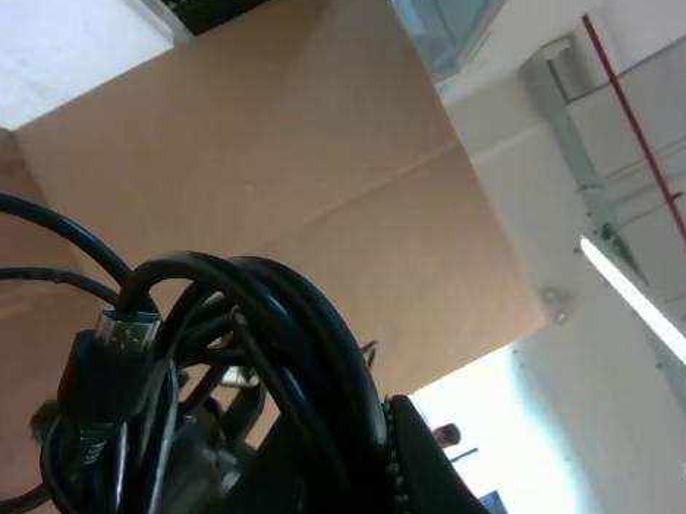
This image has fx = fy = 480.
Which has the larger distance to the camera, the spot at [299, 423] or the spot at [225, 38]?
the spot at [225, 38]
Tell me the distance from the camera to the spot at [655, 447].
352.8cm
Range to the spot at [641, 415]?
350.8cm
How far would I have to move to get from the spot at [581, 293] to the spot at [225, 38] in a straight line?
327.5cm
